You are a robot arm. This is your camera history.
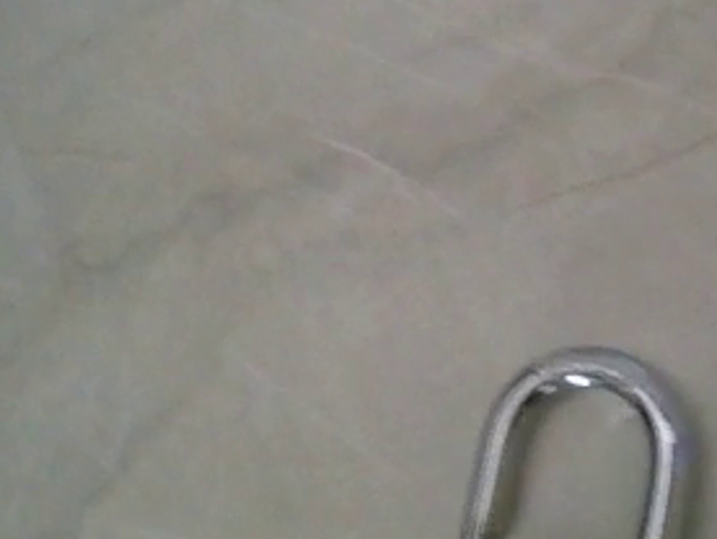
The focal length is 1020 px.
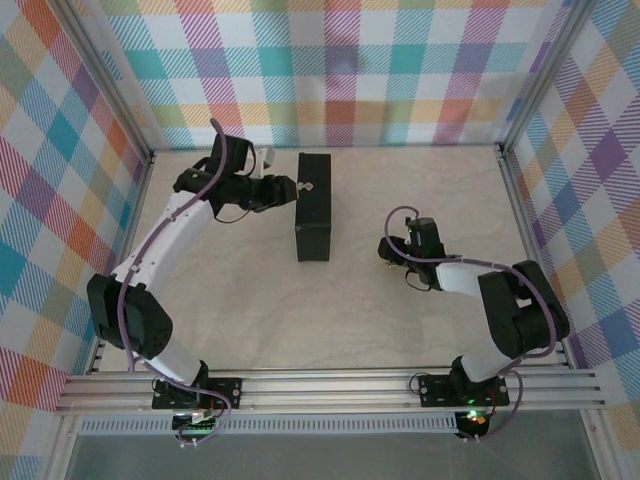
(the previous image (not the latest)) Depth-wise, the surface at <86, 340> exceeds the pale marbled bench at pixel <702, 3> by 0.045 m.
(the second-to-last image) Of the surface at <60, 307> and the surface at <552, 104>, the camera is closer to the surface at <552, 104>.
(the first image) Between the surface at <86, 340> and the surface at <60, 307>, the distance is 0.008 m.
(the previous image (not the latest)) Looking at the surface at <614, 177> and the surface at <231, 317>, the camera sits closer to the surface at <614, 177>.
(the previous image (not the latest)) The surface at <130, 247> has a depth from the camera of 0.167 m.
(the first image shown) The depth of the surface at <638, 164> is 0.124 m.
